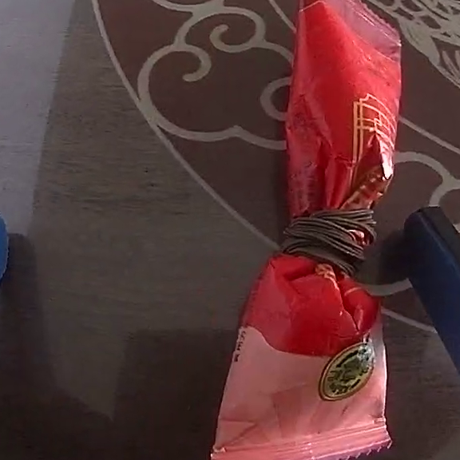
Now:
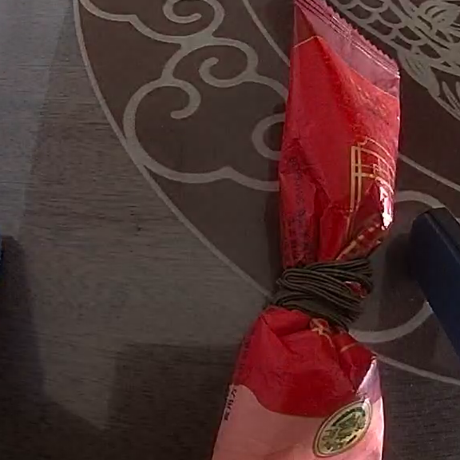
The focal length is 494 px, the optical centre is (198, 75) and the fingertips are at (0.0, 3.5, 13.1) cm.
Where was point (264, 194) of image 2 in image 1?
[271, 153]
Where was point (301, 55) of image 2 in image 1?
[307, 18]
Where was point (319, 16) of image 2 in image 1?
out of view
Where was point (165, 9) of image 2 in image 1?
out of view
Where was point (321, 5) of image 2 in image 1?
out of view
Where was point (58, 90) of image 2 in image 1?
[74, 56]
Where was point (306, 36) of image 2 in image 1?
[311, 0]
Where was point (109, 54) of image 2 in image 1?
[123, 21]
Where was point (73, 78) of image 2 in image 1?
[89, 44]
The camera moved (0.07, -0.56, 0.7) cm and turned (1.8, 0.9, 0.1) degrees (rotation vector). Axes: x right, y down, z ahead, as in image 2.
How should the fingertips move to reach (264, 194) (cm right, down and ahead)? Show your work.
In image 1: (271, 153)
Lens distortion: too large to triangulate
Depth ≈ 12.2 cm
Right of the camera = (x - centre x) × depth / focal length = (264 - 198) × 12.2 / 494 = 1.6 cm
Down from the camera = (y - centre y) × depth / focal length = (194 - 75) × 12.2 / 494 = 2.9 cm
From the fingertips = (right, down, depth) - fingertips = (1.6, 2.9, 12.2) - (0.0, 3.5, 13.1) = (1.6, -0.6, -0.9) cm
Would closing now pinch that exact spot? yes
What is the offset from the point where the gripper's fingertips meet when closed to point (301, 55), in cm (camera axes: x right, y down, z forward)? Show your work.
In image 1: (307, 18)
Lens distortion: too large to triangulate
Depth ≈ 11.2 cm
Right of the camera = (x - centre x) × depth / focal length = (301 - 198) × 11.2 / 494 = 2.3 cm
Down from the camera = (y - centre y) × depth / focal length = (55 - 75) × 11.2 / 494 = -0.5 cm
From the fingertips = (right, down, depth) - fingertips = (2.3, -0.5, 11.2) - (0.0, 3.5, 13.1) = (2.3, -4.0, -1.9) cm
Would closing now pinch that exact spot? no
